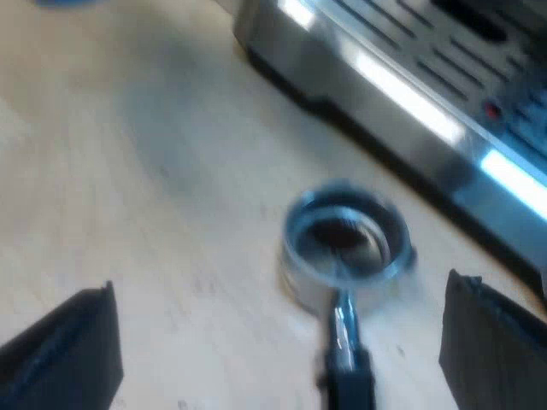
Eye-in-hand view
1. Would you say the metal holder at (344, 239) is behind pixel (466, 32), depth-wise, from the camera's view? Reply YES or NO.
NO
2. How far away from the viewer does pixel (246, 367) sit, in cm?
about 24.3 centimeters
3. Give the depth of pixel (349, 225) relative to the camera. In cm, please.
about 26.8 centimeters
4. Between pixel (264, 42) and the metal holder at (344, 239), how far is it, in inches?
about 5.4 inches
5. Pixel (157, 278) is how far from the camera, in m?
about 0.260 meters
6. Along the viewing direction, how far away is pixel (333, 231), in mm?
about 268 millimeters
